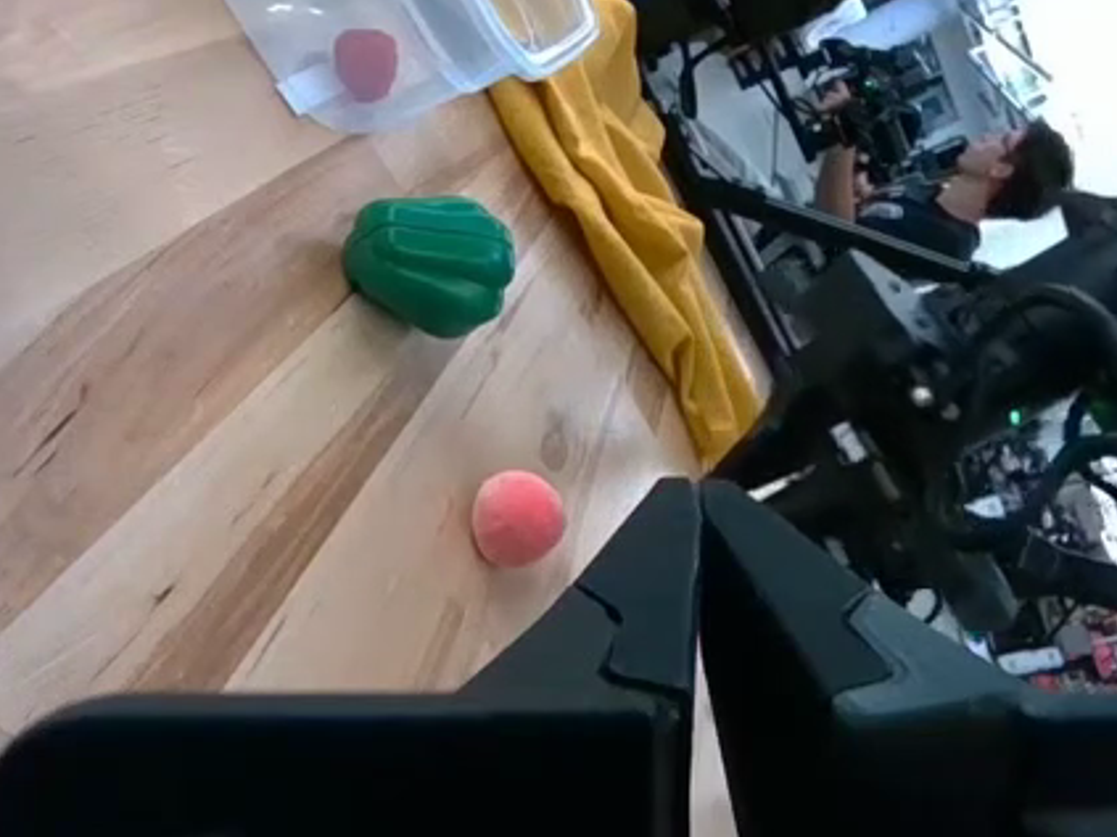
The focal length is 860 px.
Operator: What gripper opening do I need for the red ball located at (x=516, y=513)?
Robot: 3.2 centimeters
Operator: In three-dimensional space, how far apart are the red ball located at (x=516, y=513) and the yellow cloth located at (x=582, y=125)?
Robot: 28.0 centimeters
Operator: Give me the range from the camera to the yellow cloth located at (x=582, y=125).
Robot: 50.2 centimeters
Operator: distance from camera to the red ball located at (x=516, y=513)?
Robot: 30.1 centimeters
